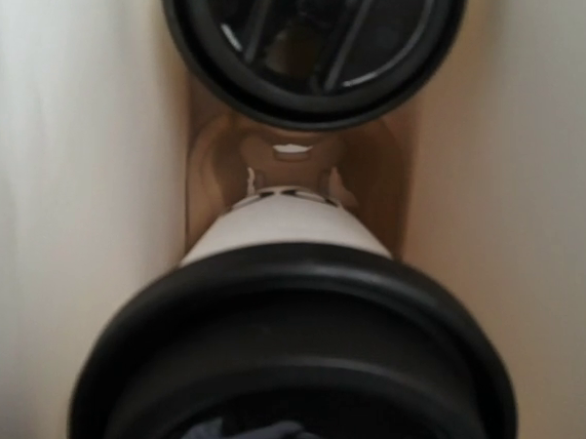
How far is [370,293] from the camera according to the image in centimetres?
8.2

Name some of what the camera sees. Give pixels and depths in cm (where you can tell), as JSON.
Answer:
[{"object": "lidded white cup", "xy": [299, 356], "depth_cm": 7.0}, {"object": "brown tray", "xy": [204, 171]}]

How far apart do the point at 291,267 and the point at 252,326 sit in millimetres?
11

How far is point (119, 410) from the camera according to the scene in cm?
7.9

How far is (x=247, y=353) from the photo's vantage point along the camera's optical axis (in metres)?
0.072

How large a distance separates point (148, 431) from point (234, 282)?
0.026 metres

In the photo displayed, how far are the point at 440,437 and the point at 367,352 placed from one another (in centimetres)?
2.1

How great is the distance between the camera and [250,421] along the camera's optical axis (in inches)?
2.92

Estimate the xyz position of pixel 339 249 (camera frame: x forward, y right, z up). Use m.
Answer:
(0.085, 0.008, -0.005)

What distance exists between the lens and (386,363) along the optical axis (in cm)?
7.2

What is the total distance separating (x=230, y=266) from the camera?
0.082 m

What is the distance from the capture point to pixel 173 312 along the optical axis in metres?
0.082

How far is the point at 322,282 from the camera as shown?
0.266 feet

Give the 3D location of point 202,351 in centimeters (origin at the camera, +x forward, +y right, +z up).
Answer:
(7.5, -1.3, -1.9)
